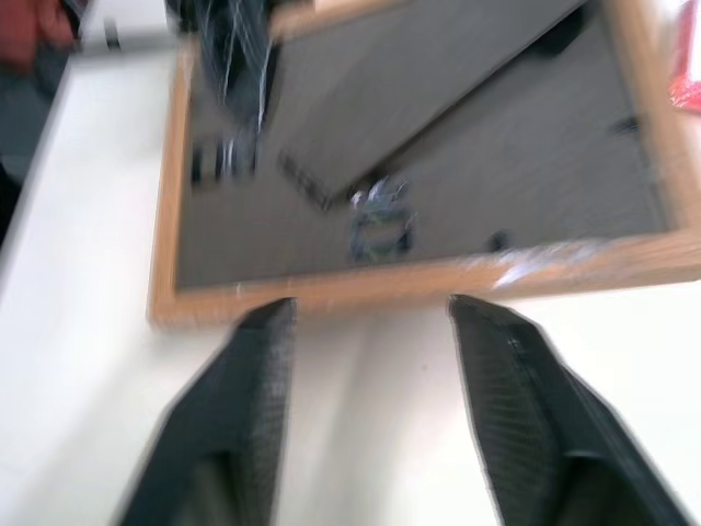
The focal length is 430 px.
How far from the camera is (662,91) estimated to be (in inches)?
4.87

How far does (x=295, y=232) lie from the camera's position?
145 mm

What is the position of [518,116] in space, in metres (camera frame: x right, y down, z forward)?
(0.054, -0.045, 0.133)

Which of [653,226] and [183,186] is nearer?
[653,226]

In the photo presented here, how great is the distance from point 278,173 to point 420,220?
2.11 inches

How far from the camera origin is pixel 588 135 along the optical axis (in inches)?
4.94

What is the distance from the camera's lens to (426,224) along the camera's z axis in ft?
0.433

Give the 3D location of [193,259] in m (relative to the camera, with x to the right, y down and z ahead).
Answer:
(-0.055, -0.001, 0.156)

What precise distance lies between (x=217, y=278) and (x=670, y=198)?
13.8 centimetres

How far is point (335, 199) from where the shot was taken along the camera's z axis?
14.3 cm

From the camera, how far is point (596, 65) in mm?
131

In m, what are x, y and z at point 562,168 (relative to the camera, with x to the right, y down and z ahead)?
(0.063, -0.027, 0.125)

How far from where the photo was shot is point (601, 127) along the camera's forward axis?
0.125 m

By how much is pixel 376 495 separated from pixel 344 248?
0.086 m

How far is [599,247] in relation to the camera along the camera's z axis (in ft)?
0.379

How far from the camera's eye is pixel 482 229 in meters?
0.126

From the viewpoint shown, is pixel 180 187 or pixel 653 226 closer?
pixel 653 226

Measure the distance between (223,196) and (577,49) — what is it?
0.127 metres

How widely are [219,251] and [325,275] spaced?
1.67 inches

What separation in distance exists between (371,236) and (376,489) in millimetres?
88
